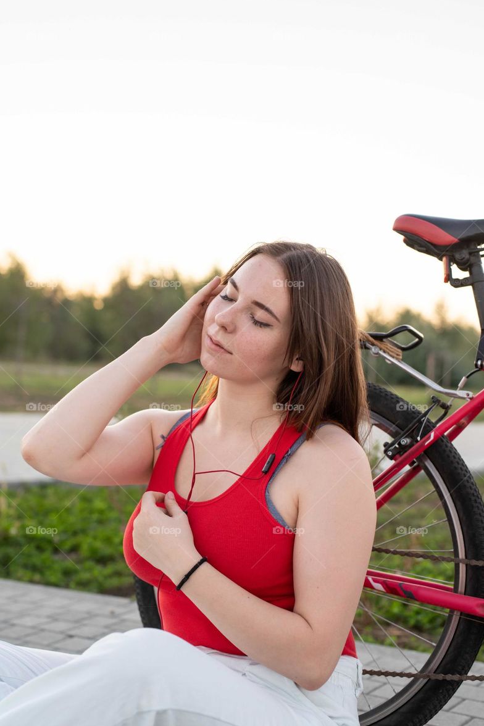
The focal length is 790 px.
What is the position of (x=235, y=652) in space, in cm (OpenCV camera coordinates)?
(-1, 60, 162)

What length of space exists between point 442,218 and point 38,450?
50.2 inches

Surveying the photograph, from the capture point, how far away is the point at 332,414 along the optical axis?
1.81 metres

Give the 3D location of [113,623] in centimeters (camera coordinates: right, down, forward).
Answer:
(-58, 118, 357)

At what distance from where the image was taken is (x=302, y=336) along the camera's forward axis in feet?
5.66

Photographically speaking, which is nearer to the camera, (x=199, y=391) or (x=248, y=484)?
(x=248, y=484)

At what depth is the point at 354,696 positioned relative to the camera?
1.68 m

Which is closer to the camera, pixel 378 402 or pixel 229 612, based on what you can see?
pixel 229 612

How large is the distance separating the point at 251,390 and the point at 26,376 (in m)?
14.9

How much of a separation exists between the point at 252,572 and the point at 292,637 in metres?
0.18

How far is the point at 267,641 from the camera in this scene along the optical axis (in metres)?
1.47

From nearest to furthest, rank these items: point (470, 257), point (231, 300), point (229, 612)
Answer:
point (229, 612) < point (231, 300) < point (470, 257)

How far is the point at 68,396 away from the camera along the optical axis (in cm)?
183

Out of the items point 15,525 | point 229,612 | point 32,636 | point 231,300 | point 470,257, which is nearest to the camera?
point 229,612

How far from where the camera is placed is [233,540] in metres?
1.63

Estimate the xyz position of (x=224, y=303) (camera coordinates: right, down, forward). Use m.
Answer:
(-0.04, -0.13, 1.79)

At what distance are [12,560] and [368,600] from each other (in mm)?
2121

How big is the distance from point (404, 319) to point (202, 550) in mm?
8260

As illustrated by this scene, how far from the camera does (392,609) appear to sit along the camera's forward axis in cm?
373

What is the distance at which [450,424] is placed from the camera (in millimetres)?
2284

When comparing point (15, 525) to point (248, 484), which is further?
point (15, 525)

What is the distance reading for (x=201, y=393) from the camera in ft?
7.11

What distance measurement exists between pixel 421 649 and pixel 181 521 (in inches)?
79.6
